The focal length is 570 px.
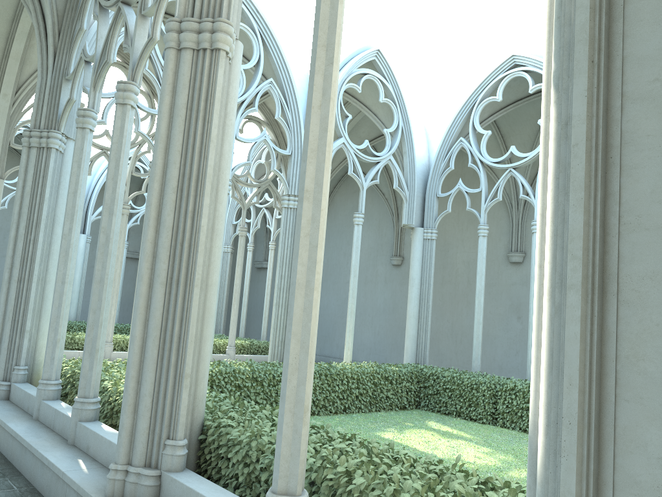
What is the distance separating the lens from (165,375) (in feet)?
14.0

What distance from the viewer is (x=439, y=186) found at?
44.7 ft

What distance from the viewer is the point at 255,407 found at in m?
5.39

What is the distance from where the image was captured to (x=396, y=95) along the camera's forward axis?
13.1 meters

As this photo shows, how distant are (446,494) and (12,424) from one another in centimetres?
517

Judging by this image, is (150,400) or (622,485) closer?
(622,485)

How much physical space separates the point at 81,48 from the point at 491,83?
8.53 metres

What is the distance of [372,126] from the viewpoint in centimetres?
1697

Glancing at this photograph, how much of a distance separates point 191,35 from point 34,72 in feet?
30.1

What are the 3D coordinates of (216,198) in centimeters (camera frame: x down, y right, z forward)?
(-41, -94, 471)

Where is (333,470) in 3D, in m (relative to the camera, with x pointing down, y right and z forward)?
(1.35, 0.02, 3.49)

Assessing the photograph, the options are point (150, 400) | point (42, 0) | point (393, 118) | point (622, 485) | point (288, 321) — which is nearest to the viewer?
point (622, 485)

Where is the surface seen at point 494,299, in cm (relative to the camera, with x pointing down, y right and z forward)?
(149, 481, 1682)

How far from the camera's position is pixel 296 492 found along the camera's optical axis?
3.13m

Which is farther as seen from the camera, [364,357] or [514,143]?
[364,357]

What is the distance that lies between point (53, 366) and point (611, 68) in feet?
21.6

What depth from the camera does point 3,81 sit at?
11.6 meters

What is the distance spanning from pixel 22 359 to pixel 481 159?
31.7ft

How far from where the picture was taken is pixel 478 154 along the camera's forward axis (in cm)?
1281

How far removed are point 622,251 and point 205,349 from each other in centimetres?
350

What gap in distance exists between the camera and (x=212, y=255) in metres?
4.67

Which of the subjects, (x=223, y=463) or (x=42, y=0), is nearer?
(x=223, y=463)

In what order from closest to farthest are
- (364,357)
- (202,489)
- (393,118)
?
(202,489)
(393,118)
(364,357)
